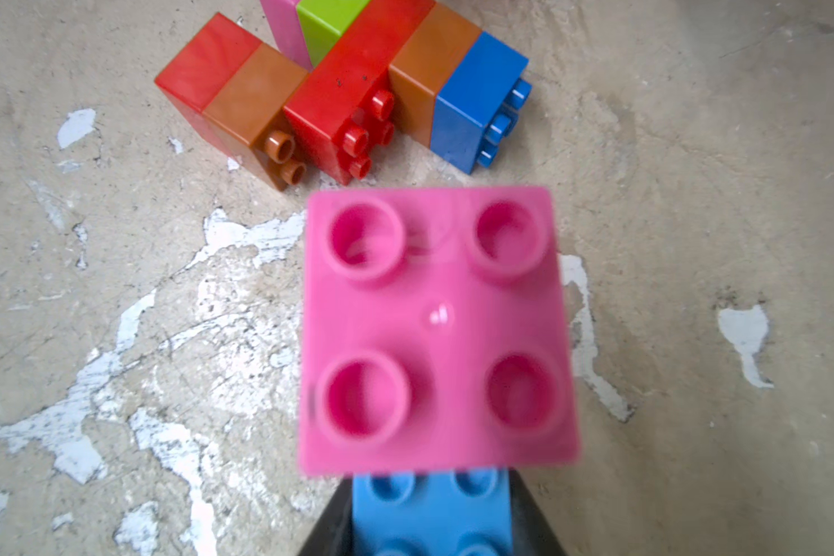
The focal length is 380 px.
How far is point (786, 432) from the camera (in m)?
0.14
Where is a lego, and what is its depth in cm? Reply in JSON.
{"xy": [431, 524], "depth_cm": 7.1}
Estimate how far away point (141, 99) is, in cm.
15.4
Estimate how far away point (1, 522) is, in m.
0.12
